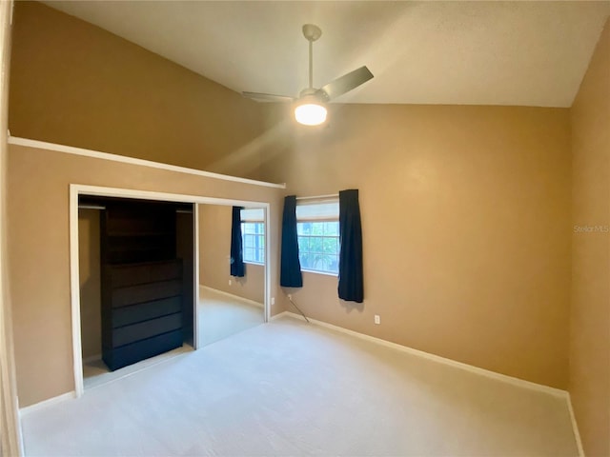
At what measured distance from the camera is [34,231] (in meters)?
2.20

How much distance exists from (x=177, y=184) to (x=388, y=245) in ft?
8.90

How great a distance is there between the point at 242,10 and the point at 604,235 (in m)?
3.10

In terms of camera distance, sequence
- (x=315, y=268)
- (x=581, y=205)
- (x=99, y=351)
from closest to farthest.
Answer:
(x=581, y=205) < (x=99, y=351) < (x=315, y=268)

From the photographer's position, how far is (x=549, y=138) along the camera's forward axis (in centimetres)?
241

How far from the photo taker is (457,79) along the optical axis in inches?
91.4

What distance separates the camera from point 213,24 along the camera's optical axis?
8.33 feet

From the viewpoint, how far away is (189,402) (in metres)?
2.34

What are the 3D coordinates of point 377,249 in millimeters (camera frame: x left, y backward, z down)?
(-976, -3475, 287)

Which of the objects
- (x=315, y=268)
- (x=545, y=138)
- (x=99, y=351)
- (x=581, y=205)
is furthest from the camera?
(x=315, y=268)

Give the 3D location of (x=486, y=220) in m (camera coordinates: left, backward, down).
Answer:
(-1.91, -2.72, -0.09)

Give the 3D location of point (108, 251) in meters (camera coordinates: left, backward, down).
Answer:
(2.27, -2.99, 0.27)

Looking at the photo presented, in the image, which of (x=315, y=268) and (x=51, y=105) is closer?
(x=51, y=105)

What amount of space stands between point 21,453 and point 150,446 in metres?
0.80

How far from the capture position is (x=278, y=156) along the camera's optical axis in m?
4.57

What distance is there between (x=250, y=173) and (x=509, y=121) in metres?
3.76

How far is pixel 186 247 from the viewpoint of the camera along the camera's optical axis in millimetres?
3502

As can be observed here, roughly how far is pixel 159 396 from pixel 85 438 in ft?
1.81

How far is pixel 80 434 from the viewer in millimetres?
1980

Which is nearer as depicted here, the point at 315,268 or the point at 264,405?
the point at 264,405

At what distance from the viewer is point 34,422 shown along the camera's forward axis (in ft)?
6.84

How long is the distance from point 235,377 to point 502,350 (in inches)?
109

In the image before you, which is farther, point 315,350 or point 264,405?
point 315,350
